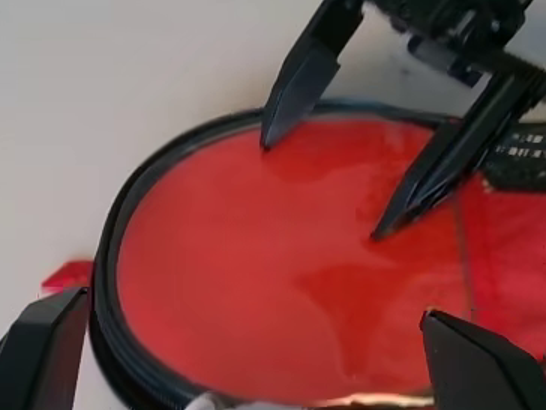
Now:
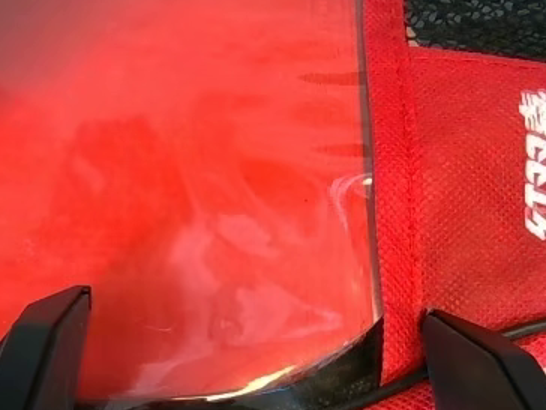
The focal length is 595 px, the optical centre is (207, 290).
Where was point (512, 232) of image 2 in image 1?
out of view
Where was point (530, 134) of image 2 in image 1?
out of view
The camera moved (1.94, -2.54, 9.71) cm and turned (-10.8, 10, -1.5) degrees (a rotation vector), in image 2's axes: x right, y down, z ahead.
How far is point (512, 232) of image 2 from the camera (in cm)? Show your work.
In image 1: out of view, so can't triangulate
Estimated depth ≈ 14.3 cm
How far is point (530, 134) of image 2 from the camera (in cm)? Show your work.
In image 1: out of view, so can't triangulate
Estimated depth ≈ 15.0 cm
